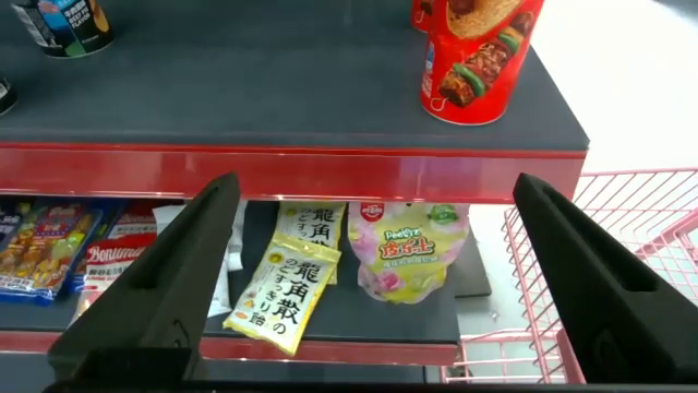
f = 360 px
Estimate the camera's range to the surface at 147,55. 33.7 centimeters.
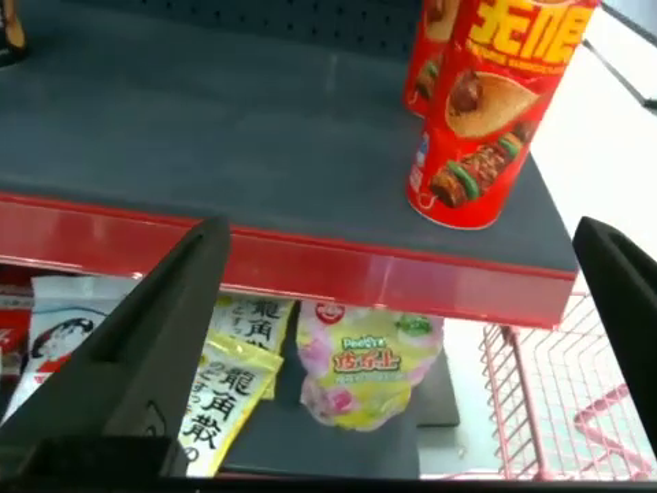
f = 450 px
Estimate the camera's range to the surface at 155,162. 28.8 centimeters.
